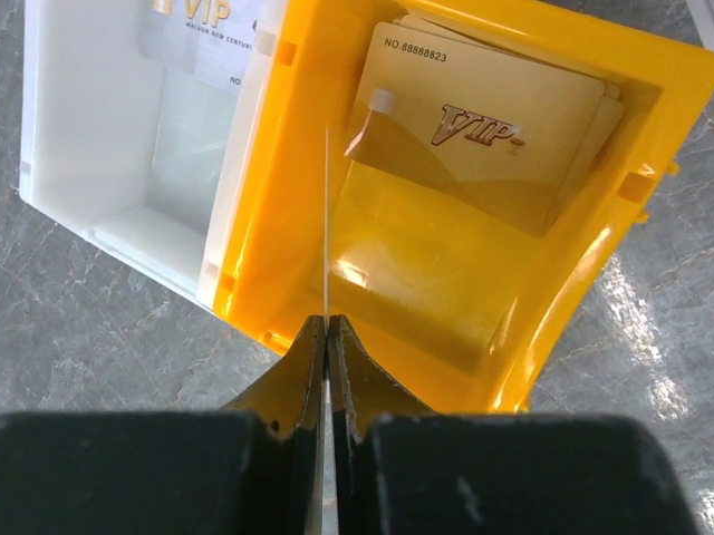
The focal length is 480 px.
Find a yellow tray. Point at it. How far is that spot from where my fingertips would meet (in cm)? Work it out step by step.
Where the fingertips would meet: at (328, 324), depth ~ 14.9 cm
Yellow tray: at (457, 290), depth ~ 23.5 cm
Ahead = object depth - fingertip depth = 23.5 - 14.9 = 8.6 cm
Right of the fingertips ~ 6.2 cm
Down from the fingertips ~ -0.7 cm
Straight-line distance = sqrt(ahead**2 + right**2 + down**2) = sqrt(8.6**2 + 6.2**2 + (-0.7)**2) = 10.6 cm
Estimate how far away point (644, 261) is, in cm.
20.0
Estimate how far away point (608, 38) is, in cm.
12.1
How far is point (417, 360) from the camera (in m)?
0.25
